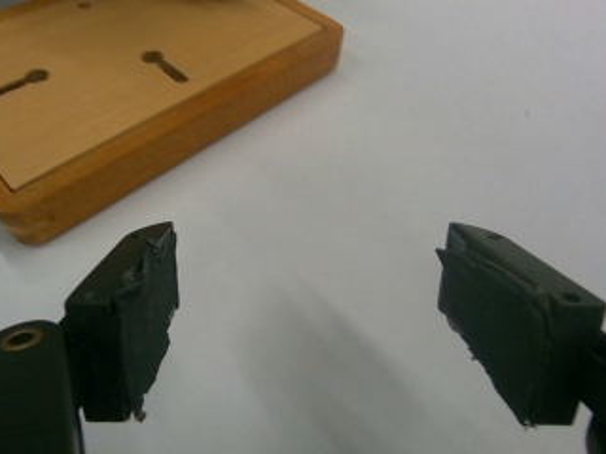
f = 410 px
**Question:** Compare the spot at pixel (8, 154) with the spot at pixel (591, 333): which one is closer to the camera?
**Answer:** the spot at pixel (591, 333)

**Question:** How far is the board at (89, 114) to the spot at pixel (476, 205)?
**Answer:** around 15.6 centimetres

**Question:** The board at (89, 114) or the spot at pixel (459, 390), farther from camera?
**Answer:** the board at (89, 114)

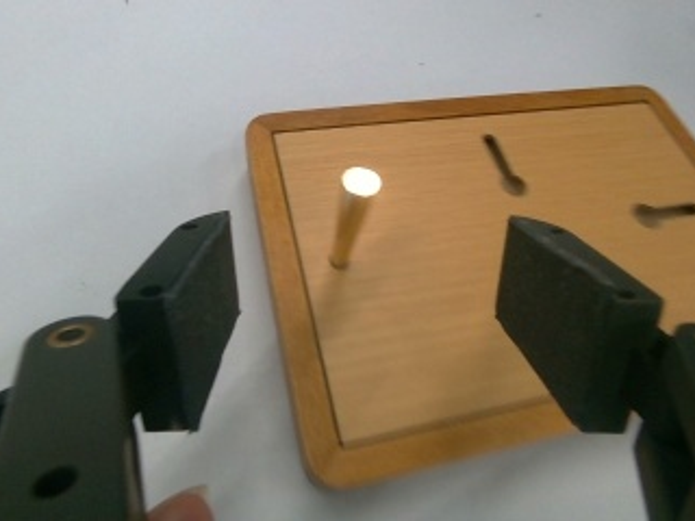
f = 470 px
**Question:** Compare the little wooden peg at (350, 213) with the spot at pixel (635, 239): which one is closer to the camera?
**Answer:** the little wooden peg at (350, 213)

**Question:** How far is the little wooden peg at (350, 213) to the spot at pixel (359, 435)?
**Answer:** around 5.4 centimetres

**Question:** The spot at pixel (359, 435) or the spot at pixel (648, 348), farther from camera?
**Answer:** the spot at pixel (359, 435)

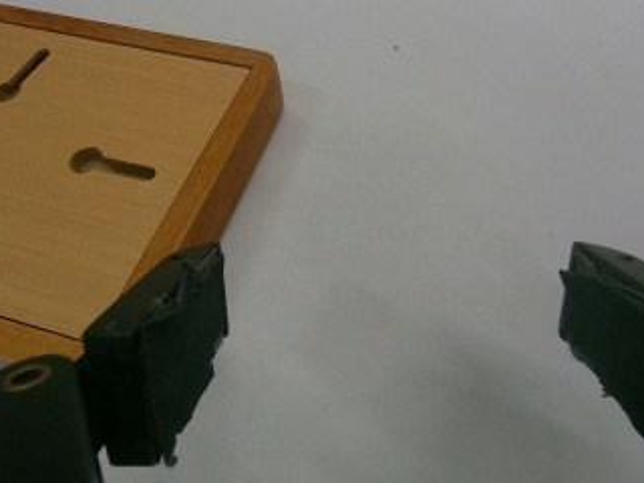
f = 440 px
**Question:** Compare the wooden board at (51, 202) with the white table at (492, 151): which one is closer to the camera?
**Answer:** the wooden board

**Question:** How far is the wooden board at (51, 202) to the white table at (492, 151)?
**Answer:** around 14.7 centimetres

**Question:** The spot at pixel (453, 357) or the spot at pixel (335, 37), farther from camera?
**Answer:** the spot at pixel (335, 37)

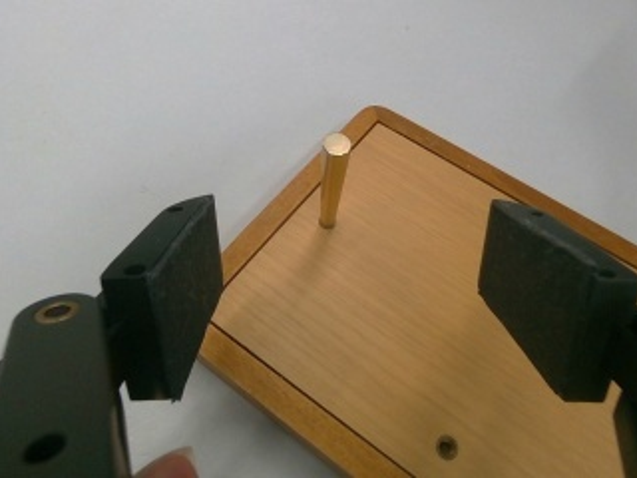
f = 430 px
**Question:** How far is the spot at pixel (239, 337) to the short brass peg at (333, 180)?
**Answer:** around 6.1 centimetres

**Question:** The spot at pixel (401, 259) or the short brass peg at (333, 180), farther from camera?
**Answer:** the spot at pixel (401, 259)

